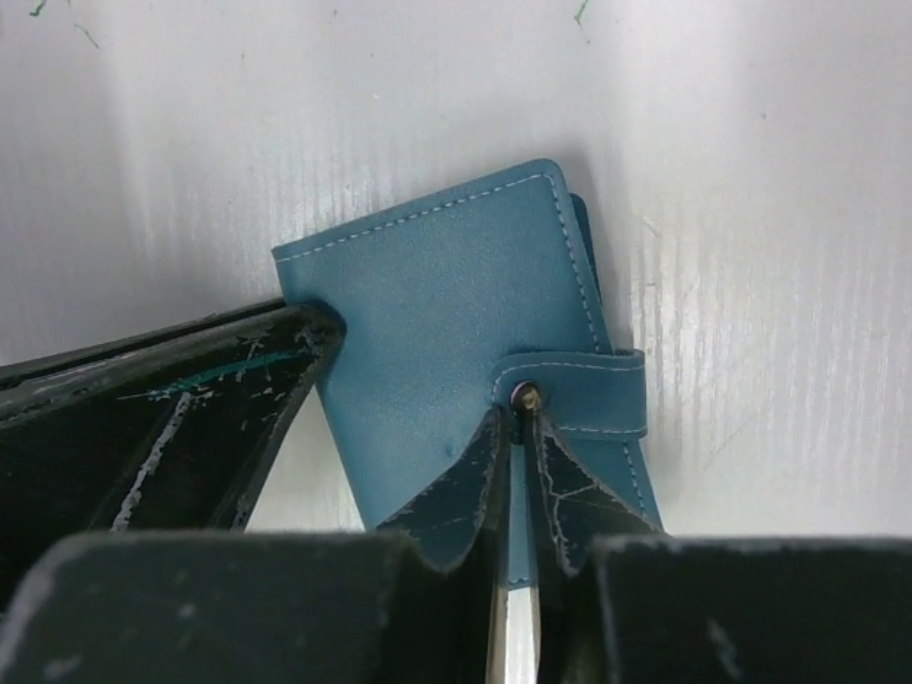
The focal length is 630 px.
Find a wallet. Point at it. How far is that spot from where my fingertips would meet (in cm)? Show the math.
Where the fingertips would meet: pixel (517, 421), depth ≈ 15.0 cm
Wallet: pixel (456, 282), depth ≈ 15.6 cm
Forward = object depth - fingertip depth = 15.6 - 15.0 = 0.6 cm
Right of the fingertips ≈ -1.5 cm
Down from the fingertips ≈ -3.4 cm
Distance = √(forward² + right² + down²) = √(0.6² + (-1.5)² + (-3.4)²) = 3.8 cm
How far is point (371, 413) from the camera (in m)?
0.165
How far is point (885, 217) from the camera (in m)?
0.155
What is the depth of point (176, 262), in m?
0.169
